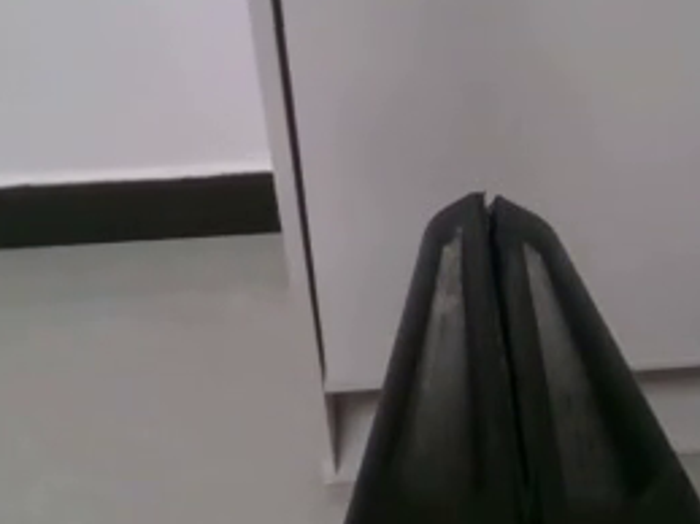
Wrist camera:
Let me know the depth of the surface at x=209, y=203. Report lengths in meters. 0.813m
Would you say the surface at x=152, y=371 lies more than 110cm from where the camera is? Nope
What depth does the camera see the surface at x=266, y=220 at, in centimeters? 82.5cm
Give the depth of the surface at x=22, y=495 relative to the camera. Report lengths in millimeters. 708mm
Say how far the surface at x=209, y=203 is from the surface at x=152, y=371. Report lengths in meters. 0.159m
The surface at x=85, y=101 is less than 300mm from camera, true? Nope
